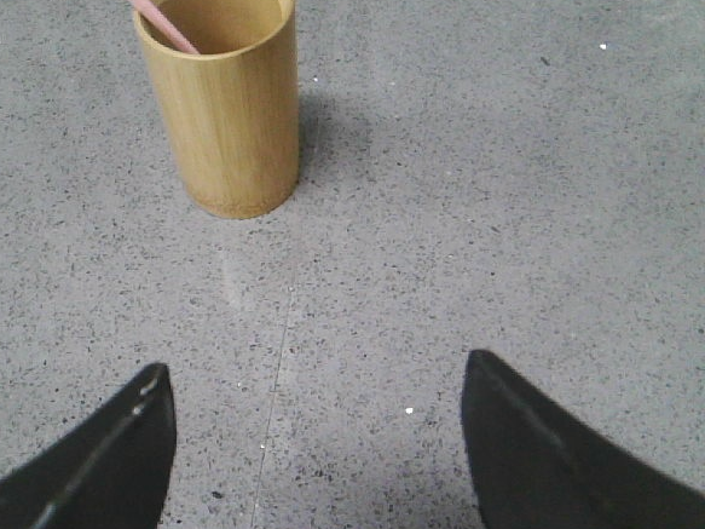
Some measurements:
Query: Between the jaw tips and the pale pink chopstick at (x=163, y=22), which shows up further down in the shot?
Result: The jaw tips are further down in the shot.
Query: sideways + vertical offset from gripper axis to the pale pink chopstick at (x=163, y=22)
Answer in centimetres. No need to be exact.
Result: Move 8 cm left and 7 cm up.
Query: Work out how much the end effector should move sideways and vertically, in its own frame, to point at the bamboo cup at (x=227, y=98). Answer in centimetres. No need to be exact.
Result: The gripper should go 5 cm left and 3 cm up.
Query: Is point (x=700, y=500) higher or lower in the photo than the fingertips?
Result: Point (x=700, y=500) is lower in the photo.
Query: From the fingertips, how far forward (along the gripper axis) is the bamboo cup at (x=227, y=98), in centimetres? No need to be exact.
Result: Around 20 cm to go.
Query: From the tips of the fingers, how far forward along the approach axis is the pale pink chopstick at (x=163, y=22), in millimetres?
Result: About 219 mm.
